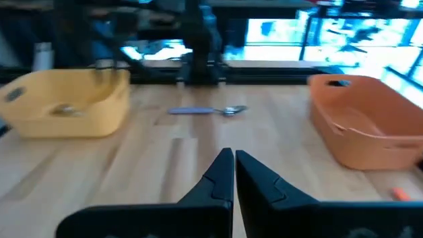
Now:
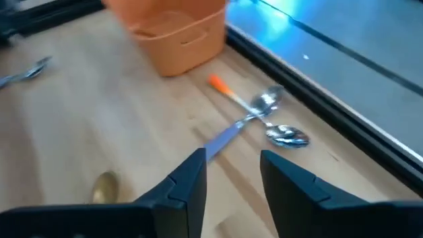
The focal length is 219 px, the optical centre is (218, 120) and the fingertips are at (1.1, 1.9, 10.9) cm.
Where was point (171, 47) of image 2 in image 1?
[373, 146]
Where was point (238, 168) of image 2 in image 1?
out of view
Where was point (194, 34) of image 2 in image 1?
[399, 145]
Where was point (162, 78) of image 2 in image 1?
[339, 165]
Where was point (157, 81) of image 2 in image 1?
[333, 166]
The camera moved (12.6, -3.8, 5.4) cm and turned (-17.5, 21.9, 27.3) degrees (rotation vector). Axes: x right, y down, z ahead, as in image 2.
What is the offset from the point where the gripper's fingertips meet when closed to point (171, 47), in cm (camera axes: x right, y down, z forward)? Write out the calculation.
Same point in image 1: (373, 146)
Lens distortion: small
With the camera's turn undone = (373, 146) rotated by (17.5, -21.9, -27.3) degrees = (257, 34)
Disparity in x = 257 − 171 = 86 px
Pixels from centre = 257 − 218 = 39 px
Depth = (focal length × move right − pixels from centre × move ahead) ÷ disparity = (219 × 12.6 − 39 × 5.4) ÷ 86 = (2759.4 − 210.6) ÷ 86 = 2548.8 ÷ 86 = 29.6 cm
Right of the camera = (x − centre x) × depth ÷ focal length = (171 − 218) × 29.6 ÷ 219 = -6.4 cm
Down from the camera = (y − centre y) × depth ÷ focal length = (47 − 120) × 29.6 ÷ 219 = -9.9 cm
Offset = (right, down, depth) − fingertips = (-6.4, -9.9, 29.6) − (1.1, 1.9, 10.9) = (-7.5, -11.8, 18.7) cm
If I closed now, would that point be between the fingertips? no
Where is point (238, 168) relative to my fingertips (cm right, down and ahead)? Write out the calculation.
Same point in image 1: out of view, so can't triangulate
Depth by eye ≈ 24.6 cm
Right of the camera = (x − centre x) × depth ÷ focal length = (238 − 218) × 24.6 ÷ 219 = 2.2 cm
Down from the camera = (y − centre y) × depth ÷ focal length = (168 − 120) × 24.6 ÷ 219 = 5.4 cm
Offset = (right, down, depth) − fingertips = (2.2, 5.4, 24.6) − (1.1, 1.9, 10.9) = (1.1, 3.5, 13.7) cm
If I closed now, would that point be between the fingertips? no
